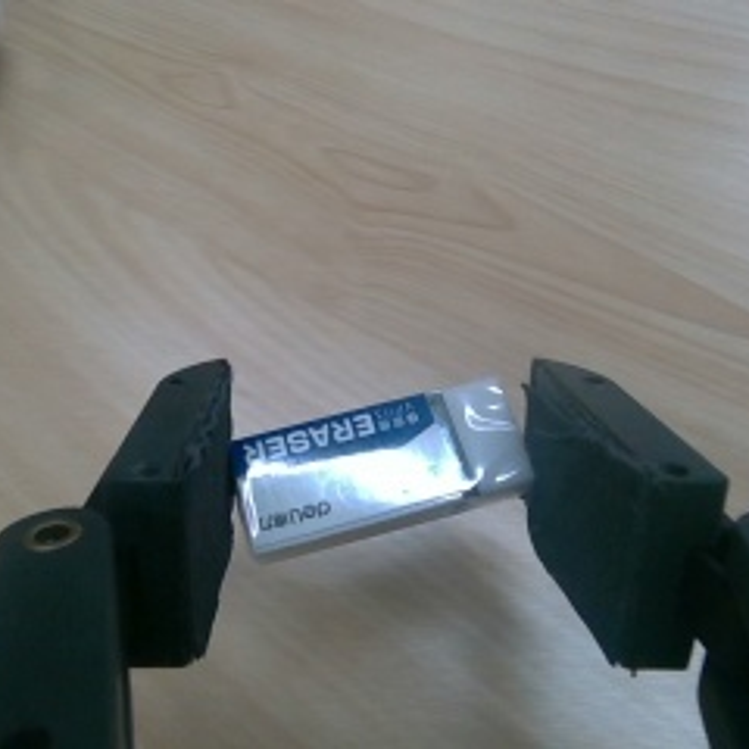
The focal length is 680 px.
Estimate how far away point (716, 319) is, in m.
0.159
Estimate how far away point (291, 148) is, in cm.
20.6
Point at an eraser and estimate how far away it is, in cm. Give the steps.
Pixel: (372, 469)
Endpoints: (241, 504), (516, 433)
Size in the image = sqrt((516 - 241)^2 + (504 - 433)^2) = 284 px
Actual size ≈ 3.9 cm
Distance from the camera = focal length * actual size / size in the image = 680 * 3.9 / 284 = 9.3 cm
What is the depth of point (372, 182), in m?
0.195
